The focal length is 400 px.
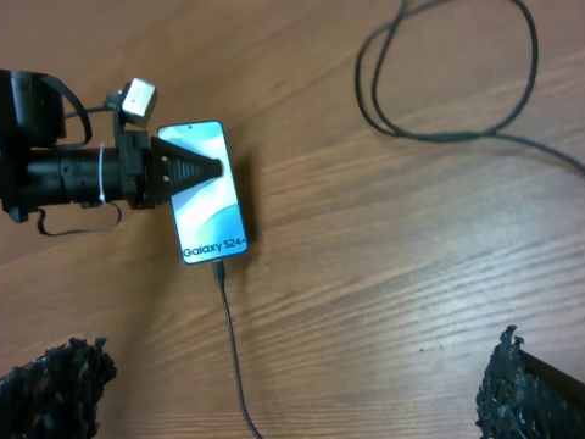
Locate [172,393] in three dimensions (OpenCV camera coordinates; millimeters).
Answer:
(-149, 217, 493)

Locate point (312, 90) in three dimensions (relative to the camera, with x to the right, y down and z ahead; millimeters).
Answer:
(26, -165, 508)

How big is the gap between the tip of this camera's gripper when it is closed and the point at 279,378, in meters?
0.360

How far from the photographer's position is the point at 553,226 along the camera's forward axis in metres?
0.336

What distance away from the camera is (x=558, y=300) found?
0.321 meters

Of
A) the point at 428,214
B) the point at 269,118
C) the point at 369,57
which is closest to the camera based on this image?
the point at 428,214

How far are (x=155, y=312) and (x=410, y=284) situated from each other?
13.66 inches

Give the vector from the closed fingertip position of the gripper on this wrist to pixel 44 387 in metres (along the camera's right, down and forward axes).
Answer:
(-0.047, -0.003, -0.021)

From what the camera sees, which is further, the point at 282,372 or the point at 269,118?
the point at 269,118

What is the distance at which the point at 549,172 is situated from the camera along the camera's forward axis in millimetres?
348

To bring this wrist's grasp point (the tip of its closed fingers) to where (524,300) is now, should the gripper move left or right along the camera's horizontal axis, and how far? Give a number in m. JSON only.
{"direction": "right", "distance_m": 0.197}

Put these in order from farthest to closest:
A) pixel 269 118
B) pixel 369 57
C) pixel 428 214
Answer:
pixel 269 118
pixel 369 57
pixel 428 214

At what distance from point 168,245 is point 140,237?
6.4cm

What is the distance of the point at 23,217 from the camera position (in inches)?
15.07

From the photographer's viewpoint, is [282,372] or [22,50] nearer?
[282,372]

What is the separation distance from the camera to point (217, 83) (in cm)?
60.4

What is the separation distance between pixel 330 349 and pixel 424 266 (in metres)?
0.127

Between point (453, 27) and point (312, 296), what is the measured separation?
33.6cm

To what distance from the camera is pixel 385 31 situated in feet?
1.559

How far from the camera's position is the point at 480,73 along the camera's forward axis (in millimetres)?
403

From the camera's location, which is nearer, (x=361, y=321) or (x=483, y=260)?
(x=483, y=260)

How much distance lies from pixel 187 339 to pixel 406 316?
0.280 meters

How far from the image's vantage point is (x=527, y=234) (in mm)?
345

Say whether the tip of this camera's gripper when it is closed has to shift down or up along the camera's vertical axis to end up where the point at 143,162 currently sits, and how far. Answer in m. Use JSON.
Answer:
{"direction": "up", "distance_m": 0.091}

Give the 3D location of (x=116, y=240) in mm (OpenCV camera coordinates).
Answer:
(-277, 34, 626)

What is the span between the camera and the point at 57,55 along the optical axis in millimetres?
790

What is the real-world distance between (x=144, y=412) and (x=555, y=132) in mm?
561
